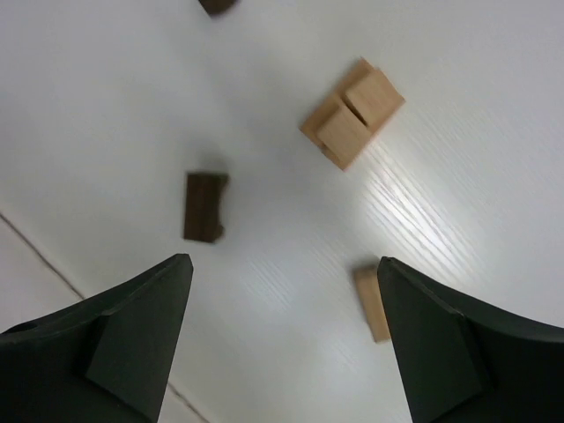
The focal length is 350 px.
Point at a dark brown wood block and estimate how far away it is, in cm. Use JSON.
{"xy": [204, 187], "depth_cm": 28.9}
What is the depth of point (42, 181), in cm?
34.0
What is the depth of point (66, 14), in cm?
30.7
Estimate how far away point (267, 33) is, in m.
0.288
